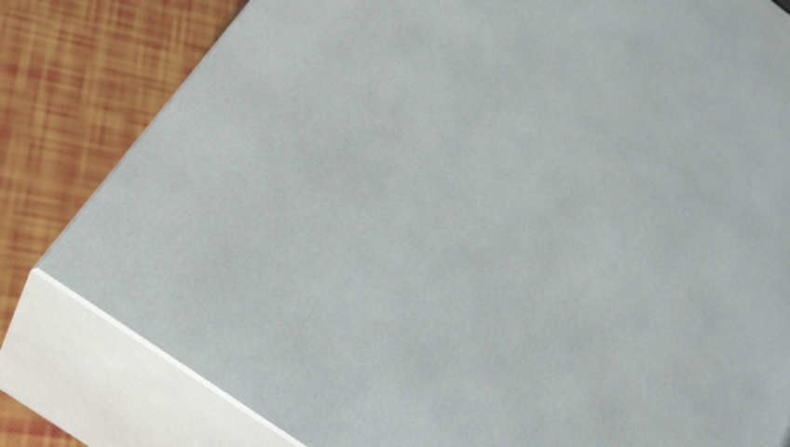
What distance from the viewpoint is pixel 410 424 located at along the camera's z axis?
0.744 ft

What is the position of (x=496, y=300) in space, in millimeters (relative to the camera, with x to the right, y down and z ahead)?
(23, 17, 248)

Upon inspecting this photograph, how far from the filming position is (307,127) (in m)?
0.246

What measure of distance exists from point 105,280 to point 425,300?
69 millimetres

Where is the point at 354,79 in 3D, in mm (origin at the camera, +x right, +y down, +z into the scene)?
(-9, -34, 256)

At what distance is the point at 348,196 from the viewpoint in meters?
0.243

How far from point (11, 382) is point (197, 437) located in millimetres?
57

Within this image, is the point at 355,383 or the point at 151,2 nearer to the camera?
the point at 355,383

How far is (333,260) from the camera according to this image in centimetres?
23.5

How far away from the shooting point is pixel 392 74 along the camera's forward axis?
26.2 centimetres

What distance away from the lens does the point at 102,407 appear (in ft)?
0.814

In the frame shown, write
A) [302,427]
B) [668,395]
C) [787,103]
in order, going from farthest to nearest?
[787,103] → [668,395] → [302,427]

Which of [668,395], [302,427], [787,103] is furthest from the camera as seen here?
[787,103]

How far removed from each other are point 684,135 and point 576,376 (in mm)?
83

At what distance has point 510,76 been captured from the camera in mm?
277

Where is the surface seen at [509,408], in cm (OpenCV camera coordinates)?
(2.5, 4.0, 23.8)

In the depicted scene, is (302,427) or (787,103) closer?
(302,427)

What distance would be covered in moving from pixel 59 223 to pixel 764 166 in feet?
0.634

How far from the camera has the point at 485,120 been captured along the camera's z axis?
0.879 ft

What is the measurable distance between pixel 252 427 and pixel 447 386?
4.3cm

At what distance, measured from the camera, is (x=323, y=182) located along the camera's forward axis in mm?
241

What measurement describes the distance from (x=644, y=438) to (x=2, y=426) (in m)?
0.154

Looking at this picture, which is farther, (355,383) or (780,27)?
(780,27)
